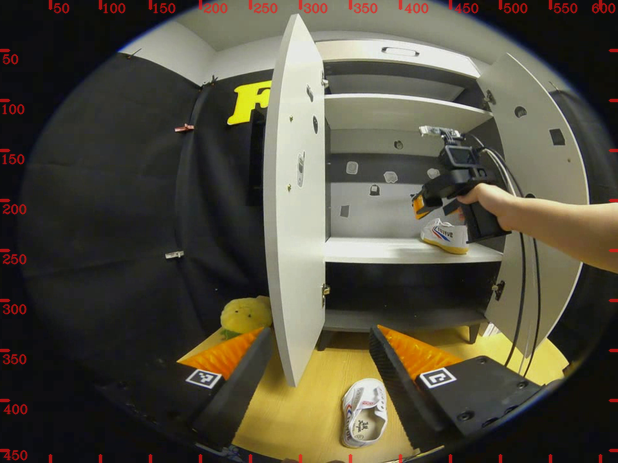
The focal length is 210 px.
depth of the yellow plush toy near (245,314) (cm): 58
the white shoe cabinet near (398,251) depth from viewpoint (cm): 47
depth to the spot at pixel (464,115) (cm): 37
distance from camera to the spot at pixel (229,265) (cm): 92
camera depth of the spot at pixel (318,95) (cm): 34
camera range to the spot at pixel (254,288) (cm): 91
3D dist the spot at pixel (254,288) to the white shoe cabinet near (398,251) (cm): 70
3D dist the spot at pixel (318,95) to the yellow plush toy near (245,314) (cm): 70
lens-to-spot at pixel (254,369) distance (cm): 10
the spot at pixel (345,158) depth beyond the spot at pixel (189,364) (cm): 60
